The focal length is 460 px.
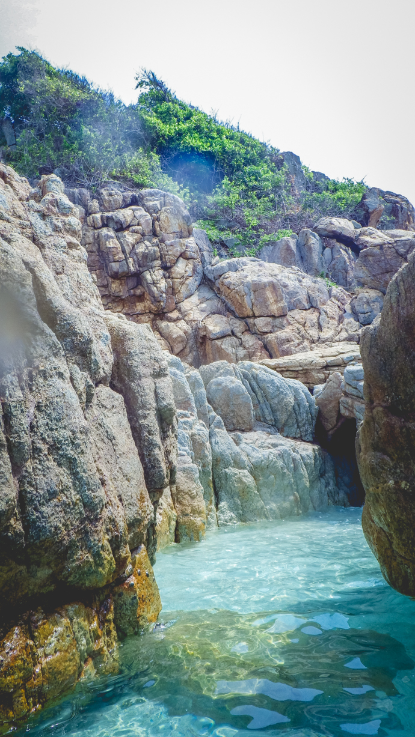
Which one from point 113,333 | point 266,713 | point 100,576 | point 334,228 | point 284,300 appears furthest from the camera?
point 334,228

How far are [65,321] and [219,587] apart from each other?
352cm

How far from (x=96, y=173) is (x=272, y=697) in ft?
67.3

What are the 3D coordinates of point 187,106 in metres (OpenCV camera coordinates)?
(-1.05, -13.66, 23.84)

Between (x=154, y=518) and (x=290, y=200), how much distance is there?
2165cm

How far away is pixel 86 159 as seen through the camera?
1994 centimetres

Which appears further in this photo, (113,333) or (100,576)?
(113,333)

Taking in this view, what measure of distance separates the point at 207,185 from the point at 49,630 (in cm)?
2360

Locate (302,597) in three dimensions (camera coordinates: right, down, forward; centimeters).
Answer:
(99, 240, 480)

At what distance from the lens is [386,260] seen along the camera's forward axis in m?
18.5

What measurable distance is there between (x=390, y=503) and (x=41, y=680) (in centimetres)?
306

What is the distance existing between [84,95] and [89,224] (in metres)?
6.95

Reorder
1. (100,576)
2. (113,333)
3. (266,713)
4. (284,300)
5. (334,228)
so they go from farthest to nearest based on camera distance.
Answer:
(334,228) → (284,300) → (113,333) → (100,576) → (266,713)

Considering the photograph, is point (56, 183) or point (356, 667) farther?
point (56, 183)

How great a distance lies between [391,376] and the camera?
411cm

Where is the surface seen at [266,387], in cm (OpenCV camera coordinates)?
(149, 48, 1155)

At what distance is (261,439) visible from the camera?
10422mm

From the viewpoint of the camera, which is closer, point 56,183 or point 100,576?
point 100,576

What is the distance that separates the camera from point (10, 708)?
2.71m

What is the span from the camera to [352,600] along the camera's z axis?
464cm

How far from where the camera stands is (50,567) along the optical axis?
3.05 m

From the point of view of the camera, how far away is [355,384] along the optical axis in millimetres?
10969

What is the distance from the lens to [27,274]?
3305 mm
